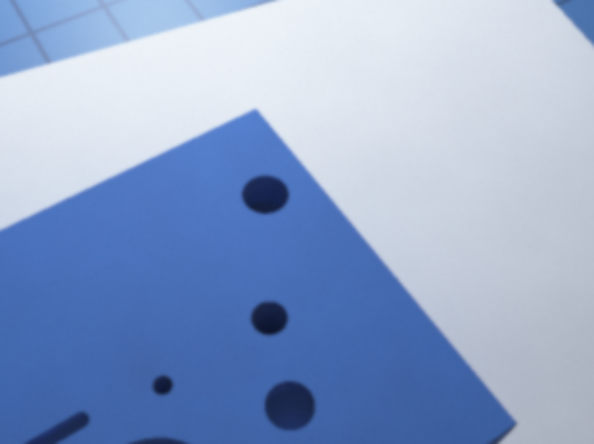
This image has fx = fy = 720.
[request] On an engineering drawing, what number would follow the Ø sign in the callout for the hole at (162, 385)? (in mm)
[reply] 7
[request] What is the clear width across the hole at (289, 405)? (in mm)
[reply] 17
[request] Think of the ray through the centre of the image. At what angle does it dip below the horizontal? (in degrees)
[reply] 57
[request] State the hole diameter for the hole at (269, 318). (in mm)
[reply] 13
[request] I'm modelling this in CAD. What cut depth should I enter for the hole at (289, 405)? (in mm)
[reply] 10
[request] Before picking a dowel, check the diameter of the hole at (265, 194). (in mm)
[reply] 19
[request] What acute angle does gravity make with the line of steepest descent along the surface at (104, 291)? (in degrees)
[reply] 90
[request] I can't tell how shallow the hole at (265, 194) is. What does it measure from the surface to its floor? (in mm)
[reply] 19
